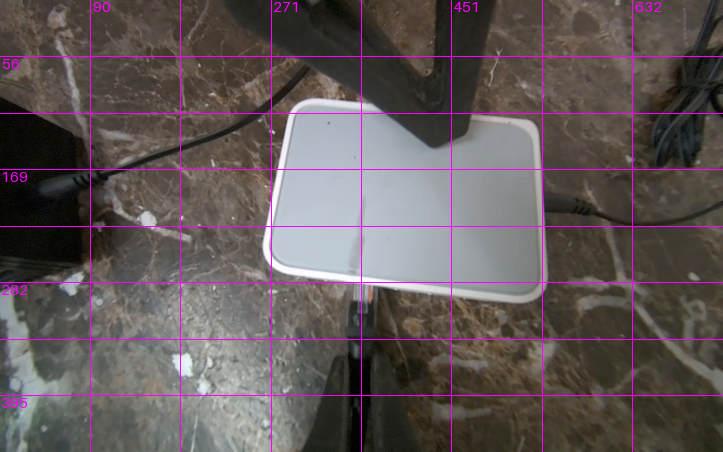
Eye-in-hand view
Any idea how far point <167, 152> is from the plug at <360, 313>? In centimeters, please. 12.1 cm
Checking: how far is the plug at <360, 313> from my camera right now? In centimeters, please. 9.5 cm
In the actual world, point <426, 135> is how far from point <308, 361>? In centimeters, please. 9.6 cm
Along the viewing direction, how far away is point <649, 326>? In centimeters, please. 10.7 cm
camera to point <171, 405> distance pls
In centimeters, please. 10.1 cm
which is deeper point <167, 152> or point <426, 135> Point <167, 152>
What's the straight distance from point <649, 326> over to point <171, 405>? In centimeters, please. 19.9 cm
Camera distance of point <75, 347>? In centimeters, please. 10.7 cm
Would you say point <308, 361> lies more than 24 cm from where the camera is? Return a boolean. False
